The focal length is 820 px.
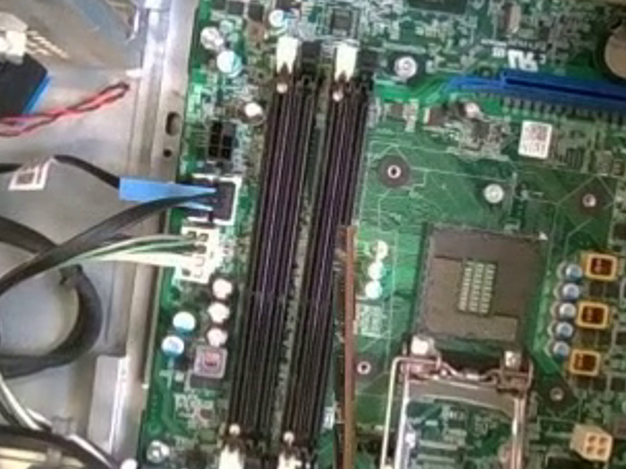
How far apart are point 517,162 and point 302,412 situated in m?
0.12

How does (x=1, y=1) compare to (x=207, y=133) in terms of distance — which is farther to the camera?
(x=207, y=133)

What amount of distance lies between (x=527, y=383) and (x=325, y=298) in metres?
0.08

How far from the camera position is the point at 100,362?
0.31 meters

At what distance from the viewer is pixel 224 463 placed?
29.6cm

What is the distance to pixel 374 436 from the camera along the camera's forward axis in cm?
30.9

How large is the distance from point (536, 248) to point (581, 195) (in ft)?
0.09

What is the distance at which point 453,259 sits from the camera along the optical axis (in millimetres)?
310

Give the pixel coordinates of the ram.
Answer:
(348, 381)

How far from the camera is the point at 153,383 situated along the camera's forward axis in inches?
12.15

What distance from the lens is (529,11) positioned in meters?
0.31

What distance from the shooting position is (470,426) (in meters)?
0.32

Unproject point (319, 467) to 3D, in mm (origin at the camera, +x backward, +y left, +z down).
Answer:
(-305, -2, 88)

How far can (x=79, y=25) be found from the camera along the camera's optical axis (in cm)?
23.6

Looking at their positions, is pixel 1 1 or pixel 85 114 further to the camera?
pixel 85 114

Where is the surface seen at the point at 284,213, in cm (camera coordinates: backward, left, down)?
(-30.4, 1.1, -0.7)

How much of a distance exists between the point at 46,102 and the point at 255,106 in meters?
0.08

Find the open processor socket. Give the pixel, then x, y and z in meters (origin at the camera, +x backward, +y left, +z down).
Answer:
(457, 381), at (-0.306, -0.054, 0.055)
